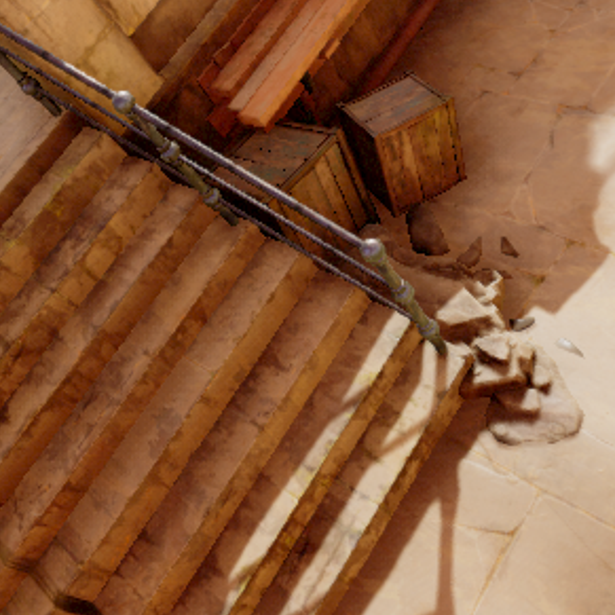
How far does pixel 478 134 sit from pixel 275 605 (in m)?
3.43

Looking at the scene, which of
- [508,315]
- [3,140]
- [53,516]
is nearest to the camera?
[53,516]

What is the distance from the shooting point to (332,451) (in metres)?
3.44

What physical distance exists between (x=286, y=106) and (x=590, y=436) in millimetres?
2796

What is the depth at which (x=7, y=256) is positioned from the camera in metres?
3.76

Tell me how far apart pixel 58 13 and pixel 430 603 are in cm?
360

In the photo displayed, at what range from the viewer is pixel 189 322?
3.67m

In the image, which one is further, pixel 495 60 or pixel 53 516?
pixel 495 60

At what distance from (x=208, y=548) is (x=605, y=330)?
2.38 metres

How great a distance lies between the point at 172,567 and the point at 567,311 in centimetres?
249

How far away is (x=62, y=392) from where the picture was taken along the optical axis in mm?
3597

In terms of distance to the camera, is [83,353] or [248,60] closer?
[83,353]

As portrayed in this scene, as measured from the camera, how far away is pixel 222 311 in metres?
3.74

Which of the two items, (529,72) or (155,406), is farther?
(529,72)

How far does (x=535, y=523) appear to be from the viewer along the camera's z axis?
3.19 m

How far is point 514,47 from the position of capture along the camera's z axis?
5239 mm

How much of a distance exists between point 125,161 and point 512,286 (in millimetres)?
2423

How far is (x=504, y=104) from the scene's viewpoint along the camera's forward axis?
195 inches

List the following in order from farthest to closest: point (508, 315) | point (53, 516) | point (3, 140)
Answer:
point (3, 140) > point (508, 315) > point (53, 516)

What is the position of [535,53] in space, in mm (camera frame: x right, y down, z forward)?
(1758, -1959, 5146)

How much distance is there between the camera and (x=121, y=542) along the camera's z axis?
135 inches

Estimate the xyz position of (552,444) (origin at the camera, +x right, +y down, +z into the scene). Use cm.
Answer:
(121, 67, 335)

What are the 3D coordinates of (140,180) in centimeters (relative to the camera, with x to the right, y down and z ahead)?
(-95, -73, 386)
